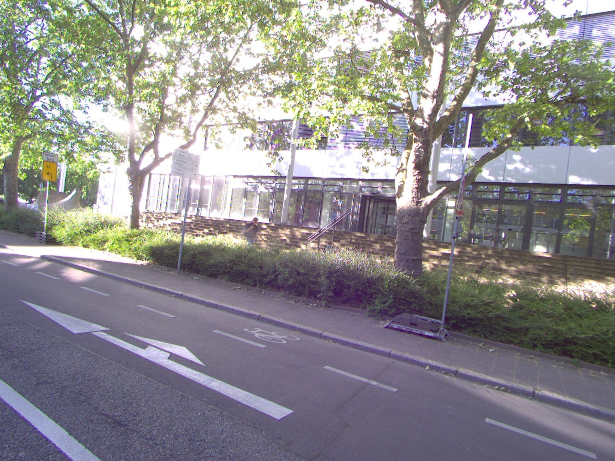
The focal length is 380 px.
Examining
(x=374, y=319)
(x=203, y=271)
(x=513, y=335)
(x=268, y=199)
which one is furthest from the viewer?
(x=268, y=199)

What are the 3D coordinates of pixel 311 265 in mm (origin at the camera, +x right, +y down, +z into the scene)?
(85, 861, 9614)

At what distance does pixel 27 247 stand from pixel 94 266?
186 inches

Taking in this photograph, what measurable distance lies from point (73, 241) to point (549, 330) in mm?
15276

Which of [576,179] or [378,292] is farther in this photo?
[576,179]

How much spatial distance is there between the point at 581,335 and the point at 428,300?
8.38 ft

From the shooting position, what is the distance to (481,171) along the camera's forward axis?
885 cm

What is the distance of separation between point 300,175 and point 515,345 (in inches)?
744

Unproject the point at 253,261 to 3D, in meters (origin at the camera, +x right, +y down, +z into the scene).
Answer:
(-1.52, 0.84, 10.69)

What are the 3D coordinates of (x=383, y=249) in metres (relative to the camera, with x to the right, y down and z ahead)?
(3.21, 0.77, 16.11)

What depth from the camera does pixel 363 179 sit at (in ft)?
74.0

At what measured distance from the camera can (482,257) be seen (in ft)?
47.6

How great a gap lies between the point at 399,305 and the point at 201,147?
24941 millimetres

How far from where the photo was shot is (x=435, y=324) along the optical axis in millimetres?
7308

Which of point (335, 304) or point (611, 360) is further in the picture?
point (335, 304)

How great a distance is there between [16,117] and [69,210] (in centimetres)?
431

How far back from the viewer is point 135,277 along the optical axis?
9.93 meters

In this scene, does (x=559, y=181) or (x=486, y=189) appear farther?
(x=486, y=189)

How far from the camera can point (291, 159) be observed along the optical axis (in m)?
20.5

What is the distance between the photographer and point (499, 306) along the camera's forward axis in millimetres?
7681

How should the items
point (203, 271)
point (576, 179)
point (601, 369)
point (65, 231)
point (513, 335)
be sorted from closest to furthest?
point (601, 369), point (513, 335), point (203, 271), point (65, 231), point (576, 179)

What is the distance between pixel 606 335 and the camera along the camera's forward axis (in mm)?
6756

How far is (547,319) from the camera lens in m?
7.36
